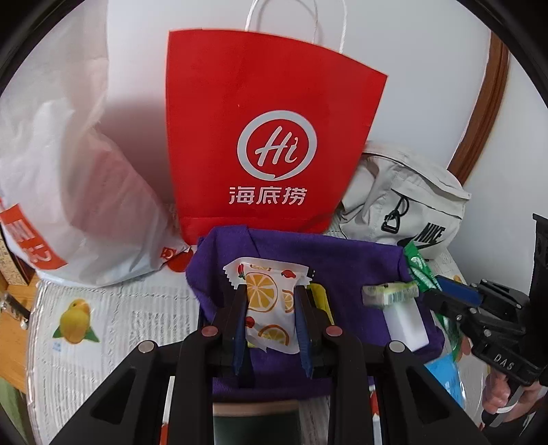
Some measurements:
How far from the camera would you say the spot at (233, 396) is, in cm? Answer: Roughly 14.6 cm from the viewpoint.
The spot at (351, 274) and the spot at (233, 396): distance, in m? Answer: Straight line: 0.244 m.
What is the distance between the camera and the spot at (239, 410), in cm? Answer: It's about 12.2 cm away.
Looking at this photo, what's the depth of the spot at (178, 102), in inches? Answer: Depth: 5.8 in.
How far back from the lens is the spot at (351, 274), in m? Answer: The camera is 0.310 m from the spot at (351, 274).
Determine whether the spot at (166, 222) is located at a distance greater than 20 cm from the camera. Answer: yes
